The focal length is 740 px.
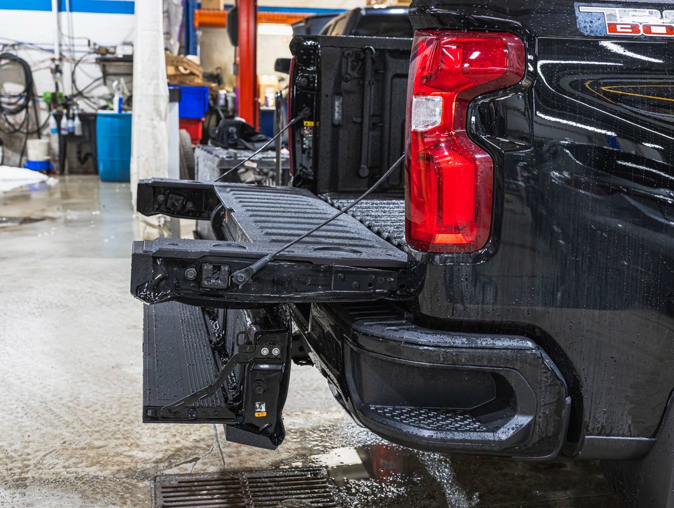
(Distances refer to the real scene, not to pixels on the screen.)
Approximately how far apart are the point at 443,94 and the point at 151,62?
5442mm

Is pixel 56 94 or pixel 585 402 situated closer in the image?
pixel 585 402

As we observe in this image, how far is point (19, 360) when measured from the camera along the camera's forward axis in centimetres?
382

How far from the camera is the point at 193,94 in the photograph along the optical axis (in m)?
10.1

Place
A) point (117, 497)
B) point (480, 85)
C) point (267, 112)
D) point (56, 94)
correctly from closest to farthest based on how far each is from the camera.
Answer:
point (480, 85), point (117, 497), point (56, 94), point (267, 112)

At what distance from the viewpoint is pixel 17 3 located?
1344 centimetres

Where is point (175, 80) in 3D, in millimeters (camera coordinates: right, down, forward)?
(-2205, -2367, 10047)

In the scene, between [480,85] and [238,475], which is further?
[238,475]

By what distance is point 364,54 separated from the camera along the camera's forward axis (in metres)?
3.13

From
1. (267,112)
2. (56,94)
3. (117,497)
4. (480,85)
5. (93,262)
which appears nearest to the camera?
(480,85)

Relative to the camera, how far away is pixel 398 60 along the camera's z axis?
3176 mm

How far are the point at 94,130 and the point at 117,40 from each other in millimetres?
1793

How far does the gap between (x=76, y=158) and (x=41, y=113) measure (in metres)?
1.12

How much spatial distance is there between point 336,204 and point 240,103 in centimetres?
706

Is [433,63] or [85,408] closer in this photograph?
[433,63]

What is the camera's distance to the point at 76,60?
44.6 ft

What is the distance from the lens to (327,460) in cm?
288

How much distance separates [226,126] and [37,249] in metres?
2.00

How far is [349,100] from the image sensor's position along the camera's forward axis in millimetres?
3193

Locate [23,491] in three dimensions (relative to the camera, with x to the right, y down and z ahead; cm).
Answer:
(-109, 83, 257)

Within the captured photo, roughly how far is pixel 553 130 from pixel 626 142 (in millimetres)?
174

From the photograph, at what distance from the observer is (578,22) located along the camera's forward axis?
1.67 m

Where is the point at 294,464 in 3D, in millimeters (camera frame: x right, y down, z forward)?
(-164, 811, 2836)
